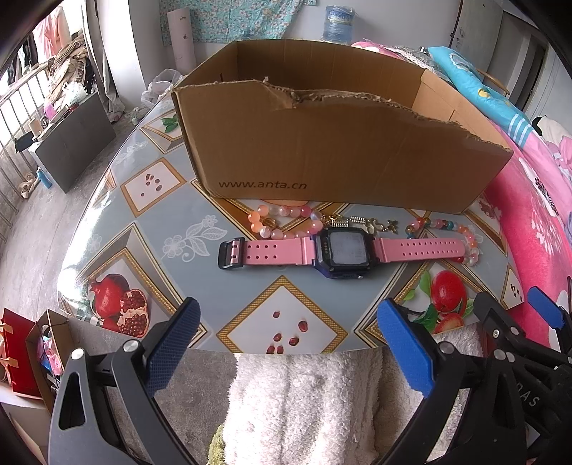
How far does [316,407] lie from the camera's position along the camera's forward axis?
13.3 centimetres

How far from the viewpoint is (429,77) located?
216 millimetres

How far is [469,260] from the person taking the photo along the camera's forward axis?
7.09 inches

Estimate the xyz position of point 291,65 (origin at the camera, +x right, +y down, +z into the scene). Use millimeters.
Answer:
(9, -270, 259)

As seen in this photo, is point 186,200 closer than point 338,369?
No

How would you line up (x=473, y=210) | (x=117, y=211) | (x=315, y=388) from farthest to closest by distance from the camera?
(x=473, y=210)
(x=117, y=211)
(x=315, y=388)

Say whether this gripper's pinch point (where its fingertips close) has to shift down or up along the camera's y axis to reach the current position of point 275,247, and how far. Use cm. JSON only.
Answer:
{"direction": "up", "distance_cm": 3.0}

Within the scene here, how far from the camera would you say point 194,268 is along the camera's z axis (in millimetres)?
170

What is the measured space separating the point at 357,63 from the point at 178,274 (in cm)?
38.0

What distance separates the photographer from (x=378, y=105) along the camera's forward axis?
11.3cm

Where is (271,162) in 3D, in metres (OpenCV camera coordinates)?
(-0.011, -0.062, 0.167)

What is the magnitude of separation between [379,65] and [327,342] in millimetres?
395

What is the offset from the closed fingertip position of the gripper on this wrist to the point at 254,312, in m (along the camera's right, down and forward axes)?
(-0.023, 0.018, 0.026)

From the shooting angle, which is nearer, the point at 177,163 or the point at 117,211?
the point at 117,211

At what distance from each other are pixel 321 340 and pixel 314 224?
0.095 metres

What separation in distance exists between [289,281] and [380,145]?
12.7 cm

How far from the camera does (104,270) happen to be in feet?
0.529

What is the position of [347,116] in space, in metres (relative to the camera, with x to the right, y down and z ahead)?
(0.040, -0.082, 0.124)

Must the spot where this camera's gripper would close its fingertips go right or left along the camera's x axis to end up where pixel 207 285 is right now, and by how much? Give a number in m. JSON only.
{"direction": "left", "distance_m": 0.061}

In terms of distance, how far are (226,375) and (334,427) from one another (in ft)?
1.686

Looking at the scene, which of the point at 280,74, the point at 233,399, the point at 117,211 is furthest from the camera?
the point at 280,74

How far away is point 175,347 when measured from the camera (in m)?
0.078

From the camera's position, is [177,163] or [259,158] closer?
[259,158]

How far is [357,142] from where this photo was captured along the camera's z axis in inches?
5.67

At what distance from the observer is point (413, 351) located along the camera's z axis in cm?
6.9

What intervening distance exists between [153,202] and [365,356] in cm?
25.3

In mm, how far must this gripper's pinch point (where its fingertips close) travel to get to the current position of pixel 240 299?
46
